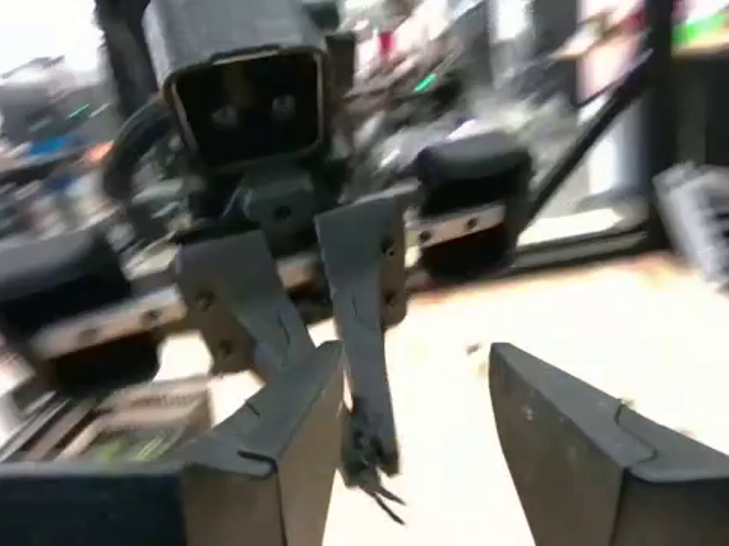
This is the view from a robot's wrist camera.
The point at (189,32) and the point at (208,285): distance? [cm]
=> ~7.2 centimeters
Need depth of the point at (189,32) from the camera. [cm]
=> ~13.8 centimeters
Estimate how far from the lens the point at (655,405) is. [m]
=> ~0.381 meters
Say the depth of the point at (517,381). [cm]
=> ~8.7 centimeters
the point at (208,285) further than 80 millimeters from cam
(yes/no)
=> yes
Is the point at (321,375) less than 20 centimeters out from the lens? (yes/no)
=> yes
